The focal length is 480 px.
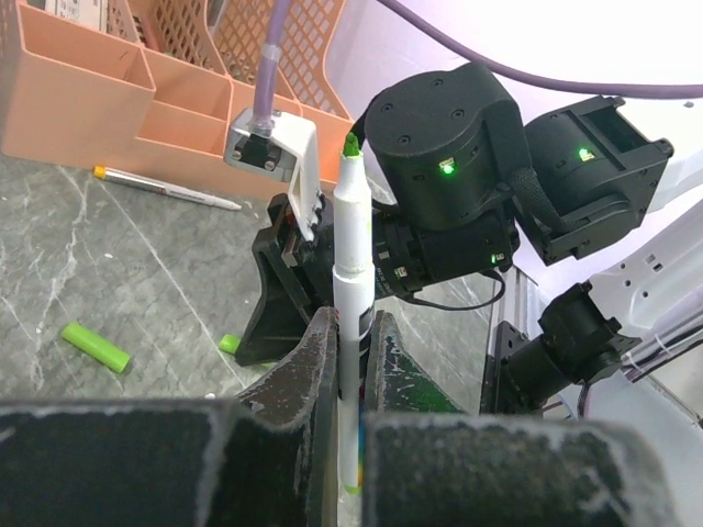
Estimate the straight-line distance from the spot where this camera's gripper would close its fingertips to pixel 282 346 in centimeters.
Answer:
19.9

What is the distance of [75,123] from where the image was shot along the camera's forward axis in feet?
1.208

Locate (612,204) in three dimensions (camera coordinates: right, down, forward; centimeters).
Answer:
(14.4, -3.2, 25.1)

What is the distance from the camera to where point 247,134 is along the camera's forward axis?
25.8 centimetres

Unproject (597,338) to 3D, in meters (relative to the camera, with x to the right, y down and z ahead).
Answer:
(0.241, 0.074, 0.448)

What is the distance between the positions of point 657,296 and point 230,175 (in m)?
0.424

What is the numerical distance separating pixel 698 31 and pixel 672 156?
0.467 m

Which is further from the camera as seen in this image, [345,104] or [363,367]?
[345,104]

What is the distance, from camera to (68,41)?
1.239ft

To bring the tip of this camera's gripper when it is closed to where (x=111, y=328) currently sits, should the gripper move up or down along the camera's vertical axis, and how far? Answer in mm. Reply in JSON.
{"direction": "down", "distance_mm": 25}

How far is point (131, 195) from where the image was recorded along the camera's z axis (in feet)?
1.354

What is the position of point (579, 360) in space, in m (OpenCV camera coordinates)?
(0.233, 0.099, 0.468)

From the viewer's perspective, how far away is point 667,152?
24.9 centimetres

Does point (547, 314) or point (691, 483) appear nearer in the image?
point (547, 314)

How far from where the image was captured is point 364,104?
0.742m

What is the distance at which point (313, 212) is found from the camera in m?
0.294

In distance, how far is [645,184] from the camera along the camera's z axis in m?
0.256

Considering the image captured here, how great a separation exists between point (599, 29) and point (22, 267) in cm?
68.2

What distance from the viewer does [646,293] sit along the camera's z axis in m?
0.429

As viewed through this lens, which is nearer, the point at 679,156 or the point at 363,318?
the point at 363,318

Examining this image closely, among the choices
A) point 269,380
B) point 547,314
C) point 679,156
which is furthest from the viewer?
point 547,314

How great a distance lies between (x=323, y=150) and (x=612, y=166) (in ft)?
1.249

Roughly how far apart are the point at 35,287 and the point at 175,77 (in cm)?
22.0

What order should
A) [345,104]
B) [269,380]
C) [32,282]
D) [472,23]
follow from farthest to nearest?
[345,104], [472,23], [32,282], [269,380]

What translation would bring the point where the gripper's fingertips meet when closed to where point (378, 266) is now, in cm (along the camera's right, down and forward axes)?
(1.3, -1.7, 13.7)

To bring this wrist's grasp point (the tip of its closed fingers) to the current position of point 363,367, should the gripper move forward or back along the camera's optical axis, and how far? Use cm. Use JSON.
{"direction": "back", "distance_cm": 5.3}

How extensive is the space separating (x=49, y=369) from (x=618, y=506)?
32.2 cm
